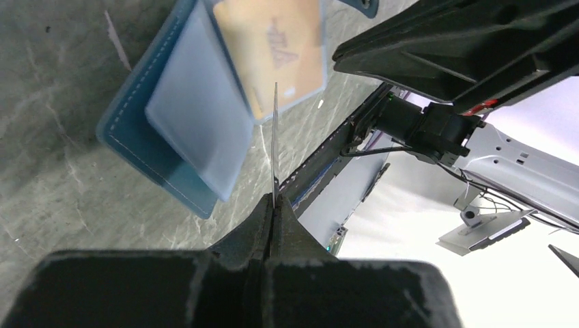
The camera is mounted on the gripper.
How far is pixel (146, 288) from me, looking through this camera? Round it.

0.03 meters

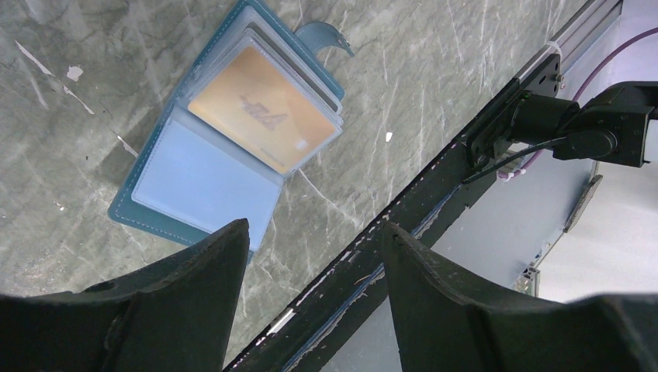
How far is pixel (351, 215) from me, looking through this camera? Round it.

0.34 meters

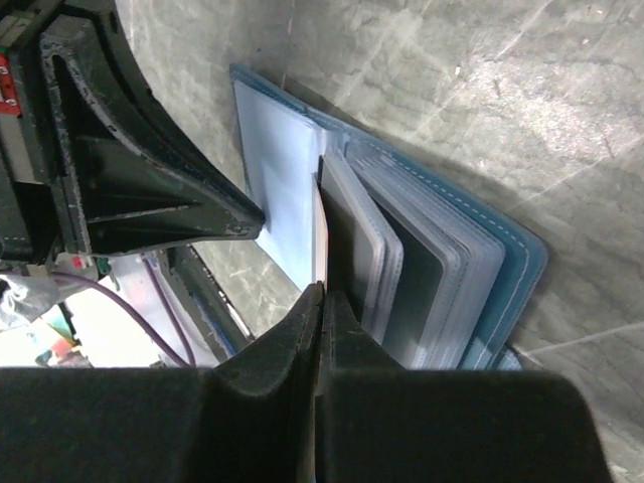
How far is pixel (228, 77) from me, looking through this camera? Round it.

0.22 meters

